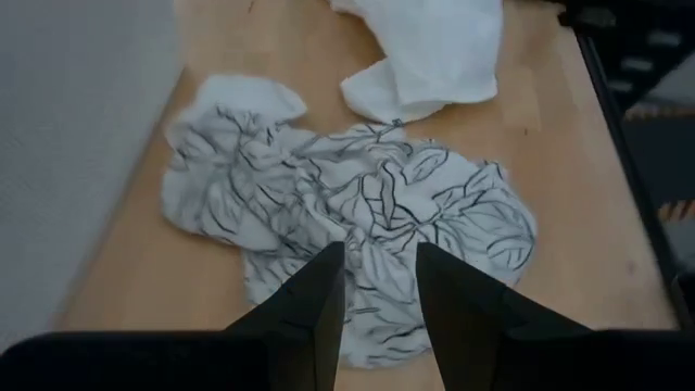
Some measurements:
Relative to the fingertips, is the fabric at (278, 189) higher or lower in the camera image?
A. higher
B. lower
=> A. higher
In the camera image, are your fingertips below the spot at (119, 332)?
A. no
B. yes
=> A. no
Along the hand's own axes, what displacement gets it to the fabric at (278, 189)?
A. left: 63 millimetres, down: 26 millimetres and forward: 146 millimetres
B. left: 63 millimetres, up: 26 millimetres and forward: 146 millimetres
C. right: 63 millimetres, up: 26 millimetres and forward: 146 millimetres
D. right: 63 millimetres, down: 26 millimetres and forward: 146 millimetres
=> A. left: 63 millimetres, down: 26 millimetres and forward: 146 millimetres
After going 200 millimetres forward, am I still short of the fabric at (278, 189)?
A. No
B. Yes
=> A. No
